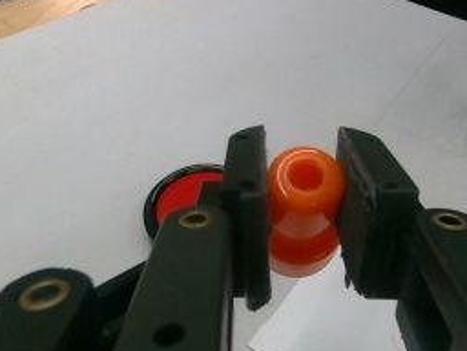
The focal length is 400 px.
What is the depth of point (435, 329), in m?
0.074
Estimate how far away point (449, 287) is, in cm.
6.2
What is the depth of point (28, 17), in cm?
38.1
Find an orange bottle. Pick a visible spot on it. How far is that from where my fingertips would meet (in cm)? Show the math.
Where the fingertips would meet: pixel (291, 182), depth: about 10.8 cm
Orange bottle: pixel (303, 172), depth: about 10.1 cm
Forward = object depth - fingertip depth = 10.1 - 10.8 = -0.7 cm
Right of the fingertips: about 0.3 cm
Down from the fingertips: about -0.2 cm
Straight-line distance = sqrt(forward^2 + right^2 + down^2) = sqrt((-0.7)^2 + 0.3^2 + (-0.2)^2) = 0.8 cm
